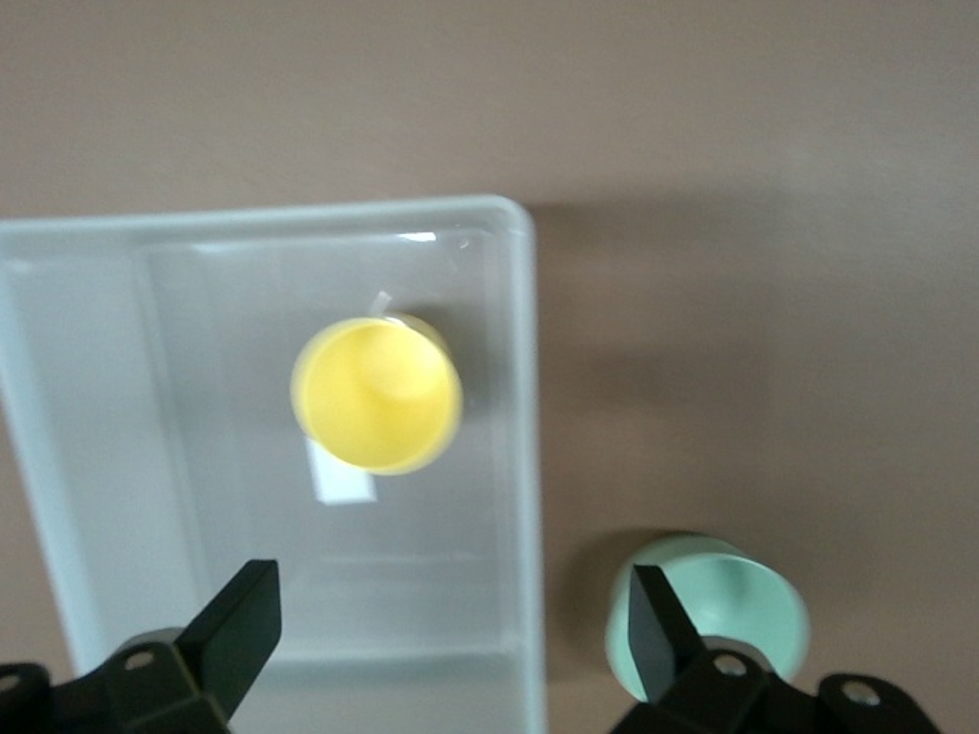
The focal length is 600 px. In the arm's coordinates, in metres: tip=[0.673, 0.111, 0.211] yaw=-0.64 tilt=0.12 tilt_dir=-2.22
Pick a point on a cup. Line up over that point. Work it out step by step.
Cup: at (375, 381)
Where the gripper would land: (478, 401)
Offset right in the image ≈ -0.061 m
Offset up in the image ≈ 0.015 m
Image right, in the arm's axes = (cos(yaw), sin(yaw)) = (cos(-0.64), sin(-0.64)) = (0.802, -0.597)
Image up, in the arm's axes = (-sin(yaw), cos(yaw)) = (0.597, 0.802)
Move = offset right * image right + offset up * image up = -0.061 * (0.802, -0.597) + 0.015 * (0.597, 0.802) = (-0.040, 0.048) m
New position = tip + move = (0.673, 0.111) + (-0.040, 0.048) = (0.633, 0.159) m
Length of the move = sqrt((-0.040)^2 + 0.048^2) = 0.062 m
Lined up before the move (within 0.02 m)? 0.062 >= 0.02, so no
